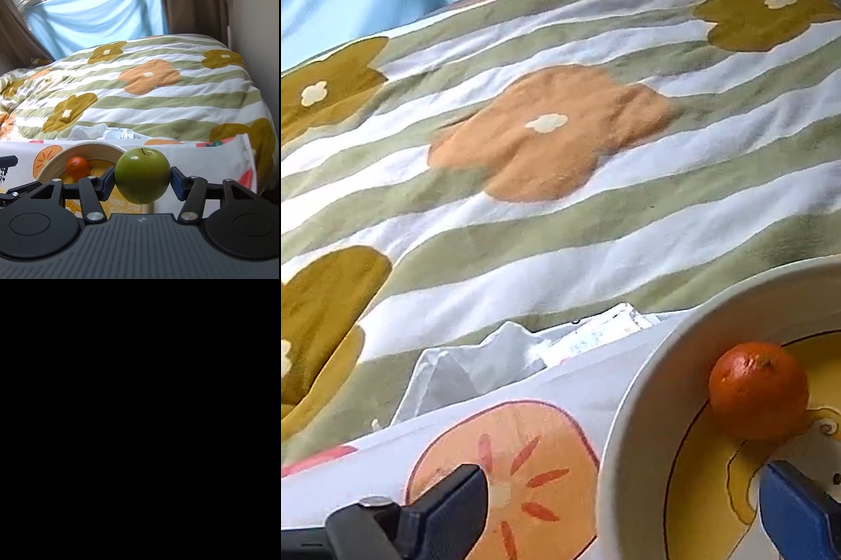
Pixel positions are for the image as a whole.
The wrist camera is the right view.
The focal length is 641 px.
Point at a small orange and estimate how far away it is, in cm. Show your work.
Location: (759, 390)
Opposite edges: (707, 393), (809, 393)
Size in pixels = 809 - 707 = 102 px
Actual size: about 3.8 cm
Distance from the camera = focal length * actual size / size in pixels = 641 * 3.8 / 102 = 23.9 cm
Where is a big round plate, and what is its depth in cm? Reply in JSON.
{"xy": [635, 424], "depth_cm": 21.7}
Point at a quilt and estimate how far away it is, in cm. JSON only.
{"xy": [480, 98], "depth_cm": 80.2}
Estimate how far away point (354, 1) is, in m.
1.188
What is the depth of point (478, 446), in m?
0.259
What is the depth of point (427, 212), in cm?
65.7
